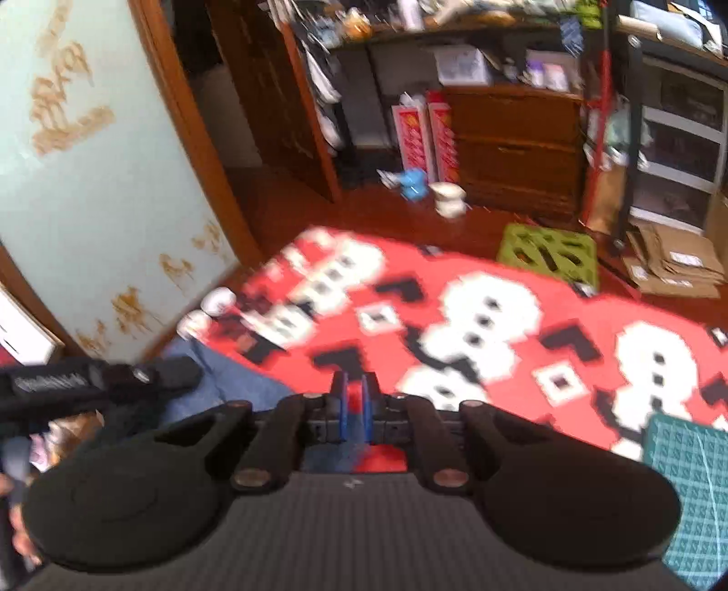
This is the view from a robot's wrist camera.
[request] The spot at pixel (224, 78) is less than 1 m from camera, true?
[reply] No.
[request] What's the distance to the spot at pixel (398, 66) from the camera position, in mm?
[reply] About 1386 mm.
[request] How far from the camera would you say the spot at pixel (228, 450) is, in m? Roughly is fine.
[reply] About 0.07 m.
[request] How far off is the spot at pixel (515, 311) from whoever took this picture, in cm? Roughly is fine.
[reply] About 21 cm.
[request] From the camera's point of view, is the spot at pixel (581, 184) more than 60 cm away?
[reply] Yes.
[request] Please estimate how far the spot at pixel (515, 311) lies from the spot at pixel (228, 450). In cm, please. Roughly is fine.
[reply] About 20 cm.
